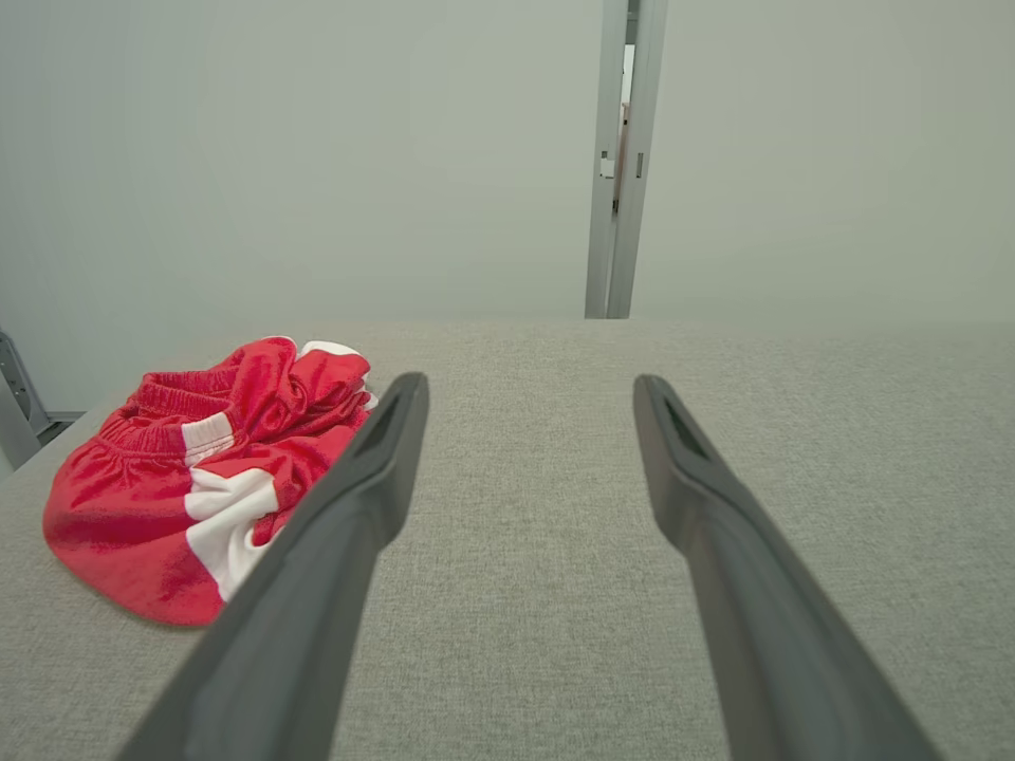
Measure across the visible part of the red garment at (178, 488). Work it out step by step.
Real size ≈ 17.5 cm
Endpoints: (100, 591), (291, 342)
Apparent size = sqrt((291 - 100)^2 + (591 - 342)^2) = 314 px
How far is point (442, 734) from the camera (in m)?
0.20
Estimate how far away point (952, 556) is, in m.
0.26
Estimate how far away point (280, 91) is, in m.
0.70
